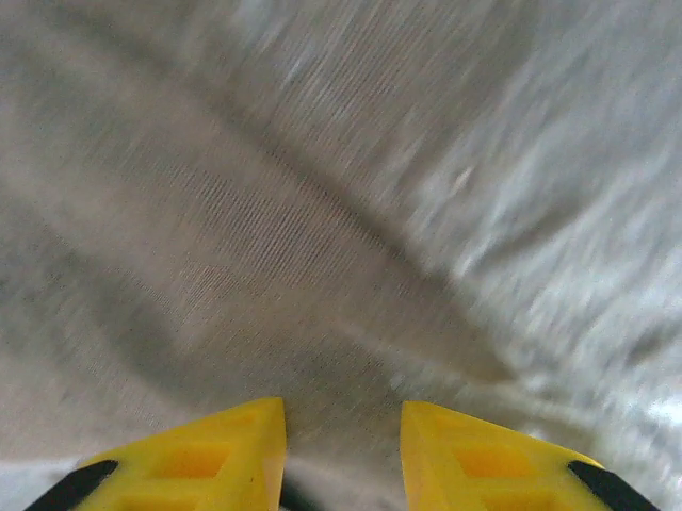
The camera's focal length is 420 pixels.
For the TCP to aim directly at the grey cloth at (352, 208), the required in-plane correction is zero centimetres right and five centimetres up.
